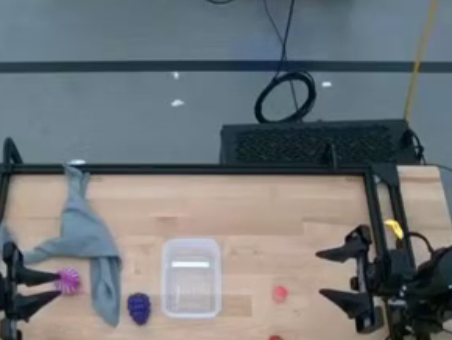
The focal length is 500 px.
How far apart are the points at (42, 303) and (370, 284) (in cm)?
55.2
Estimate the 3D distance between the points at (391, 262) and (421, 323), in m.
0.202
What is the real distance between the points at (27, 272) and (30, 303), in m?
0.059
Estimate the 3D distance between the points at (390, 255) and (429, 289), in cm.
9.4
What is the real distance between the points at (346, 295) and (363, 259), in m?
0.081
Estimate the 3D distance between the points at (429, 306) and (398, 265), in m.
0.151
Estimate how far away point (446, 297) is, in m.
0.826
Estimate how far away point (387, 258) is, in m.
0.790
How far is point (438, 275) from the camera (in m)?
0.779
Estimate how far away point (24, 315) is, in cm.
83.7
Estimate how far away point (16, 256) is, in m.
0.887
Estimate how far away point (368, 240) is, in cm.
85.1
